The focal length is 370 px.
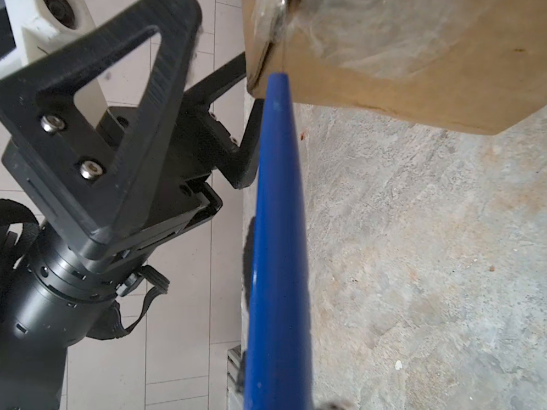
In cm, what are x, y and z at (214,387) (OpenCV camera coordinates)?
(-12.0, 34.7, 73.6)

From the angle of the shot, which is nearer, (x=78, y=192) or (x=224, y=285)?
(x=78, y=192)

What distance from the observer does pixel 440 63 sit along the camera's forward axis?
0.527ft

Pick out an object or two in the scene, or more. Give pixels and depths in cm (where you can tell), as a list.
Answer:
- box [532,10]: 13.8 cm
- blue knife [276,238]

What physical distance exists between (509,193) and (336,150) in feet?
0.656

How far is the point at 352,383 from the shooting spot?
36.1cm

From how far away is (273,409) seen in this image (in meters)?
0.071

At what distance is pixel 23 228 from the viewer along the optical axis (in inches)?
7.80

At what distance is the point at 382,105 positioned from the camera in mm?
188

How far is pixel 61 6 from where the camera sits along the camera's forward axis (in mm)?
193

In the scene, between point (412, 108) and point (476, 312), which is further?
point (476, 312)

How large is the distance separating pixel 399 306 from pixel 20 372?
27.1 centimetres

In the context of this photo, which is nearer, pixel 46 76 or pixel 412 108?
pixel 46 76

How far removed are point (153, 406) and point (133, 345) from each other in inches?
4.74

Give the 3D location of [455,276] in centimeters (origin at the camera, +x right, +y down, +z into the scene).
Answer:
(12.7, 4.8, 25.7)

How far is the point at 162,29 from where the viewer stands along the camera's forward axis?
4.85 inches

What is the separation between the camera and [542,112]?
0.211 m

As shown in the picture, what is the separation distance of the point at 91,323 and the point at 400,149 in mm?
261
